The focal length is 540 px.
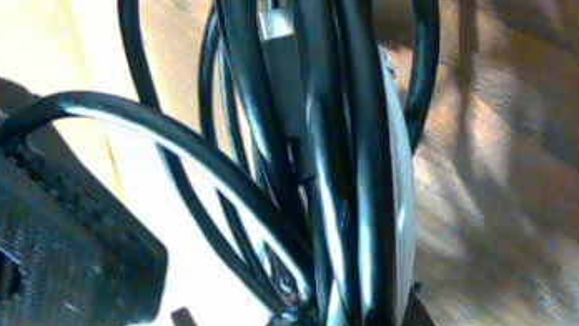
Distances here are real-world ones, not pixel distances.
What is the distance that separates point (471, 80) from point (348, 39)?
34 millimetres

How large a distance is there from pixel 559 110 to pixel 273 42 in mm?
47

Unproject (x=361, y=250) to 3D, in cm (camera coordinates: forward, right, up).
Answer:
(7.4, 1.0, -1.2)

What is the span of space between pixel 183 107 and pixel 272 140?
0.245 meters

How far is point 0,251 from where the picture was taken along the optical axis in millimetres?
93

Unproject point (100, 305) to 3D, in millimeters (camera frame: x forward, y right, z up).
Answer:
(94, -31, -24)

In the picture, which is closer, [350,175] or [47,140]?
[350,175]

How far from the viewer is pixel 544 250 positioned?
9.4cm

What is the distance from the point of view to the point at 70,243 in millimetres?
94

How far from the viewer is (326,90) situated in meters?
0.073

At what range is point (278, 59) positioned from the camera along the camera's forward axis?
0.268 ft

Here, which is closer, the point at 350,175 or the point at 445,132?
the point at 350,175

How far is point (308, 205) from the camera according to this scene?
0.078 m

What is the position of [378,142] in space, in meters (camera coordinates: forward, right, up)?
(0.073, 0.012, 0.003)

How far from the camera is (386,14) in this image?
11.7 cm

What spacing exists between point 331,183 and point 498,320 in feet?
0.212

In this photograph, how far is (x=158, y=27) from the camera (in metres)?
0.320

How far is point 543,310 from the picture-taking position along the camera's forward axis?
0.328 ft

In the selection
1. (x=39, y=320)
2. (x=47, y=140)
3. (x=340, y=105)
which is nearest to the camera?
(x=340, y=105)

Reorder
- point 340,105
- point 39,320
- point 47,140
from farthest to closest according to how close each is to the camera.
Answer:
1. point 47,140
2. point 39,320
3. point 340,105

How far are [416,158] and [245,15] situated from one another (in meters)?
0.060

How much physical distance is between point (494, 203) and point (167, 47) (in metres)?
0.249
